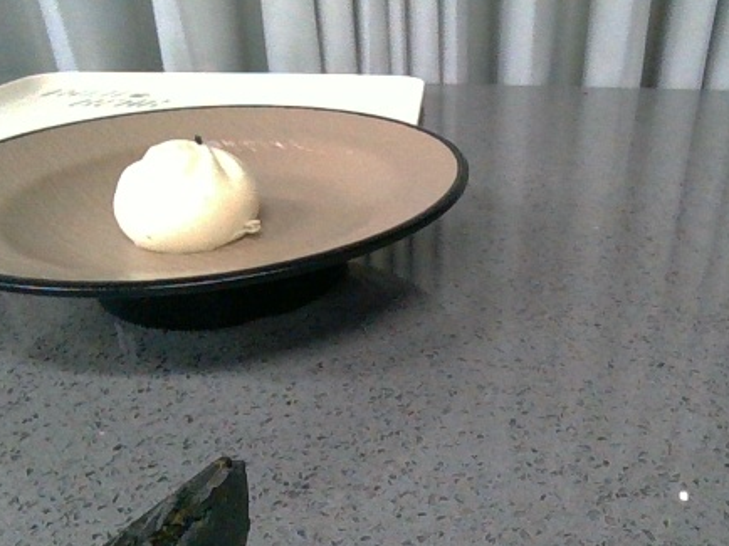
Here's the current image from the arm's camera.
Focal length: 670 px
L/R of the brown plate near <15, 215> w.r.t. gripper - Left.
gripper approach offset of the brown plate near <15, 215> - 0.19 m.
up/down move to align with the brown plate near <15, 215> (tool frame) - 0.03 m down.
